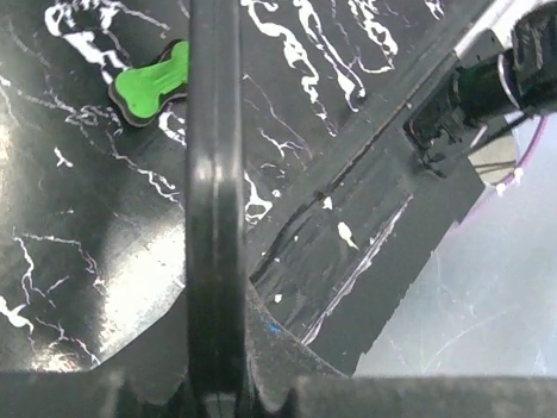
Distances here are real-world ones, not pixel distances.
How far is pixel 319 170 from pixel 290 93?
0.07 m

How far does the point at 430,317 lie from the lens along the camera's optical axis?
0.50m

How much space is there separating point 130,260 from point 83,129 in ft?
0.31

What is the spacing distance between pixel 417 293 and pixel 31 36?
0.39m

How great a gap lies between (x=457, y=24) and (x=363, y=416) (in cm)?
63.4

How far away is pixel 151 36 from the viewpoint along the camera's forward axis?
0.38 meters

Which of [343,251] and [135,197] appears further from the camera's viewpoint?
[343,251]

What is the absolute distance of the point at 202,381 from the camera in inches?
2.73

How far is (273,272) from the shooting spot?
0.41m

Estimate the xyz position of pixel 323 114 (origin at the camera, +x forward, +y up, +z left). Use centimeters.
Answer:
(46.5, 8.3, -3.8)

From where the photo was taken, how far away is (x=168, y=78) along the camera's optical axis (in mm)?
364

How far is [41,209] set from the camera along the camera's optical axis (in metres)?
0.32

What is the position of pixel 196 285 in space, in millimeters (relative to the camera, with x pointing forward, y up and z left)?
(65, -10, 11)

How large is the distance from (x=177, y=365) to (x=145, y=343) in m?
0.01

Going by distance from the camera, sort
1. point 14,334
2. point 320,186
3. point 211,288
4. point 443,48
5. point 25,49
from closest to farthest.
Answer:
point 211,288 < point 14,334 < point 25,49 < point 320,186 < point 443,48

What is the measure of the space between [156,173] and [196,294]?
31.6cm

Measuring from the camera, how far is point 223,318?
0.07 meters

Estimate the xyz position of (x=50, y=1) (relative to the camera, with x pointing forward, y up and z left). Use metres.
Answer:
(0.345, 0.144, 0.158)

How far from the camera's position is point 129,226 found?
351 millimetres

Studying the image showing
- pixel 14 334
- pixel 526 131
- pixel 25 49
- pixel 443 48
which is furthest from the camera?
pixel 526 131

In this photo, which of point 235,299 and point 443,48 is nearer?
point 235,299

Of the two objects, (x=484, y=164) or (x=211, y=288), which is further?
(x=484, y=164)

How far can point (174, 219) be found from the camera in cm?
37.0
